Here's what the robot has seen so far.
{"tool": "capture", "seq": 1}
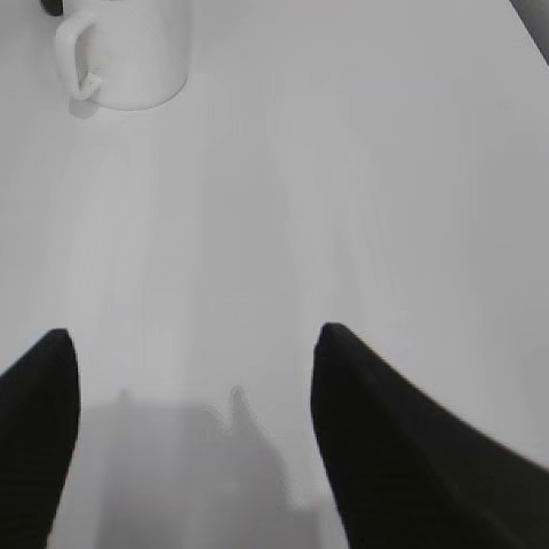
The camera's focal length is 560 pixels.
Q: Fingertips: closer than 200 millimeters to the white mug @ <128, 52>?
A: no
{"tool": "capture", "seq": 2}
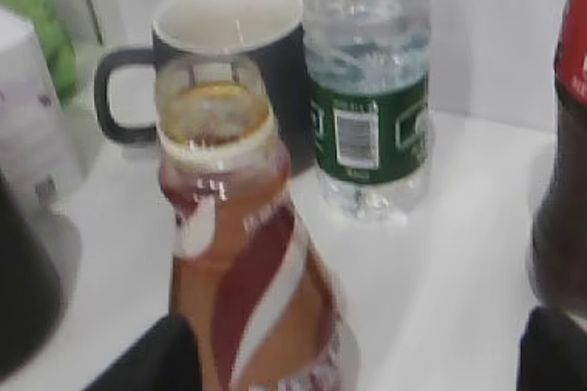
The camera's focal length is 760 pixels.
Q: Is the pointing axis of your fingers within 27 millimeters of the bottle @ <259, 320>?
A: no
